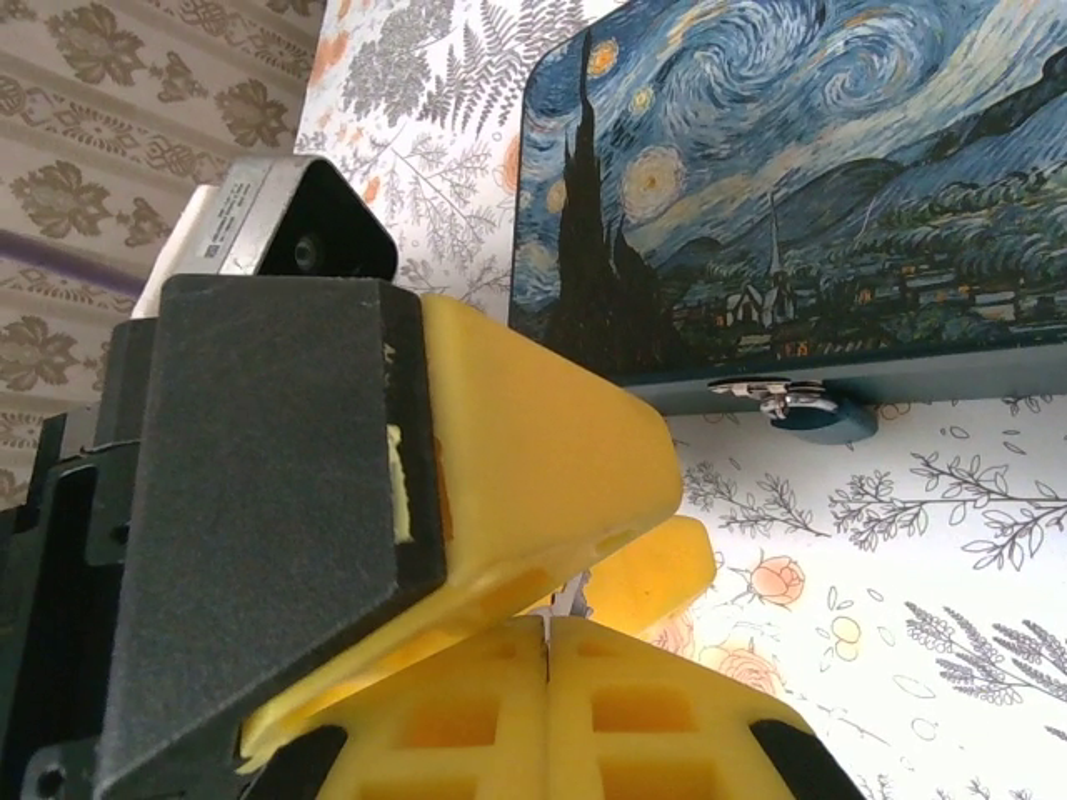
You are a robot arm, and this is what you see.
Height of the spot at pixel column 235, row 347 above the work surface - 19.6 centimetres.
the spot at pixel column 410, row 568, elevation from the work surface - 18.6 centimetres.
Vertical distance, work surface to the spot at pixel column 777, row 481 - 0.0 centimetres.
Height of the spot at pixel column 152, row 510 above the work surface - 20.2 centimetres.
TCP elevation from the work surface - 15.1 centimetres.
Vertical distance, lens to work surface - 22.2 centimetres.
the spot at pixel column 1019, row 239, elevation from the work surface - 7.5 centimetres.
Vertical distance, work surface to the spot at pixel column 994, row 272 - 7.5 centimetres.
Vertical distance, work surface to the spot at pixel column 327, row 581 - 19.1 centimetres.
